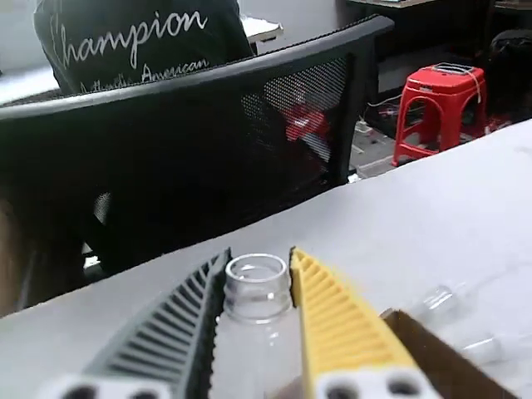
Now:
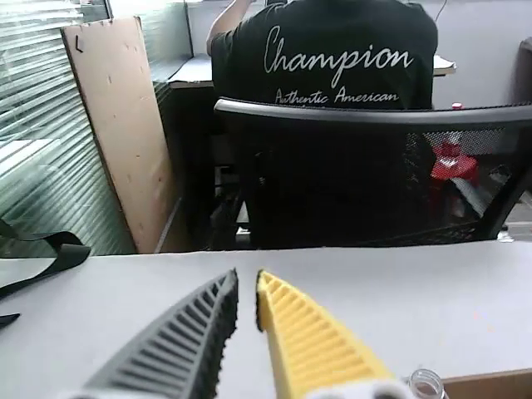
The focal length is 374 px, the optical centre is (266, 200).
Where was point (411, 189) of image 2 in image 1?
[252, 159]
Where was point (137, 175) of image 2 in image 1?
out of view
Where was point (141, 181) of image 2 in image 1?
out of view
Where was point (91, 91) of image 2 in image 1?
out of view
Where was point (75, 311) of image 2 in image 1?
out of view
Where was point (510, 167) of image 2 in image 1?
[335, 110]
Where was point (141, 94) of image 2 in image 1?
out of view
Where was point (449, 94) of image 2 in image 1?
hidden
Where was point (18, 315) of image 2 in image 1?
out of view
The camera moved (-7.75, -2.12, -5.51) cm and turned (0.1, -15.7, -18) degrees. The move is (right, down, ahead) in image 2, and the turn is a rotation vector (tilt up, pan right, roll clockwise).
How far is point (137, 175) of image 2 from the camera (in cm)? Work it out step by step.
In image 1: out of view, so can't triangulate
Depth by eye ≈ 107.4 cm
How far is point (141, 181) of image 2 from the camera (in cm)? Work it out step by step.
In image 1: out of view, so can't triangulate
Depth by eye ≈ 110.6 cm
